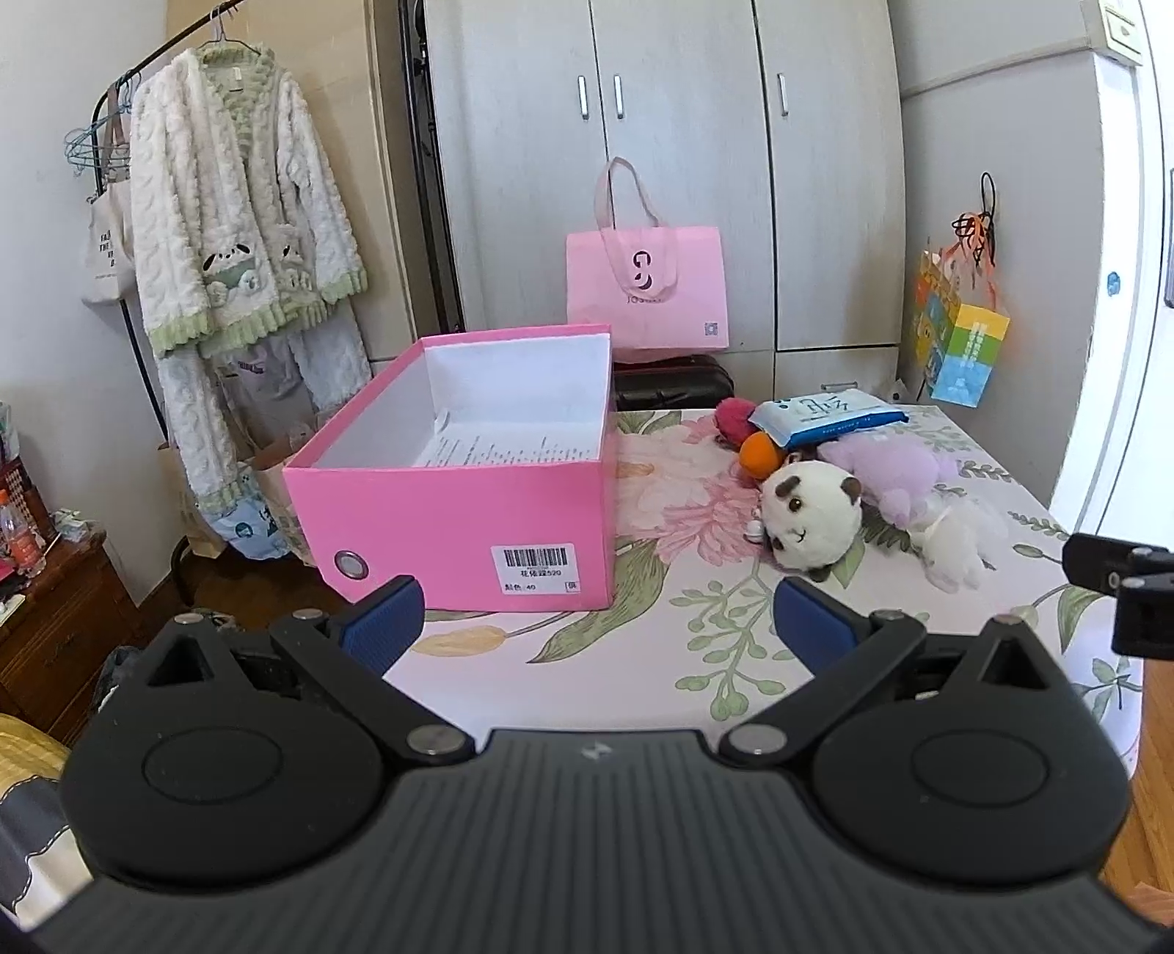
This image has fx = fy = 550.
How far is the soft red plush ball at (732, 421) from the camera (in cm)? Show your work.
Actual size ≈ 4.3 cm
Edge pixels: (721, 434), (753, 401)
Size in pixels = √((753 - 721)² + (434 - 401)²) = 46 px
Depth = focal length × actual size / size in pixels = 550 × 4.3 / 46 = 51.4 cm
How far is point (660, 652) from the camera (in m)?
0.304
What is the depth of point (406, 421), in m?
0.508
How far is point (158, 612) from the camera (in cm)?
116.1
